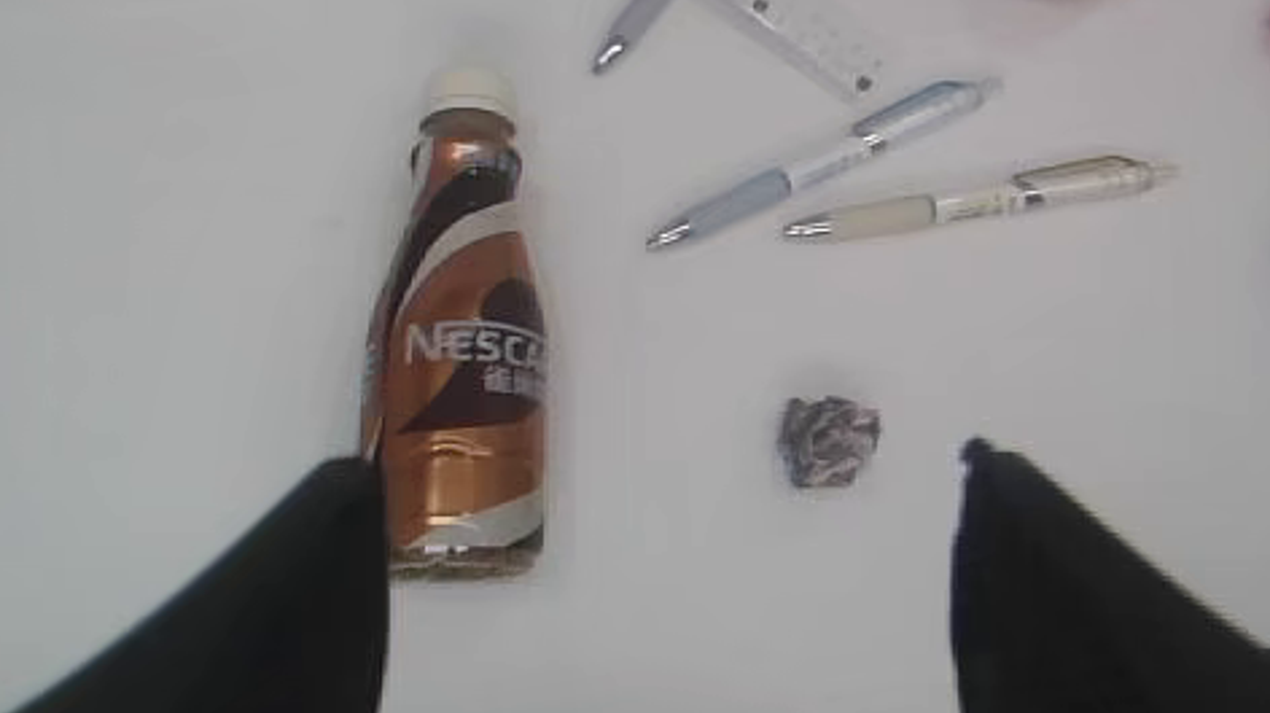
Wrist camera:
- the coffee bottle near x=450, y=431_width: 5.2 cm
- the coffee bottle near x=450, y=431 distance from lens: 38.7 cm
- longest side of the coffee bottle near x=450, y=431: 16.7 cm
